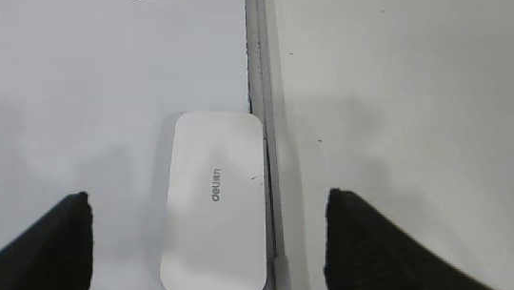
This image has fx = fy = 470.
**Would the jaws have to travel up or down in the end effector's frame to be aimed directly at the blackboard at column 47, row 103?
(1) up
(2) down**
2

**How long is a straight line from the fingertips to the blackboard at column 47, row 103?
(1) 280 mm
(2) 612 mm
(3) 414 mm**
1

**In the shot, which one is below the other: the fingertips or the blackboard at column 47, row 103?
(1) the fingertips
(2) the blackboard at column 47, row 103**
1

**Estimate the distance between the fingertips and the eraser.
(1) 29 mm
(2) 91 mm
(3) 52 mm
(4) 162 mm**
4

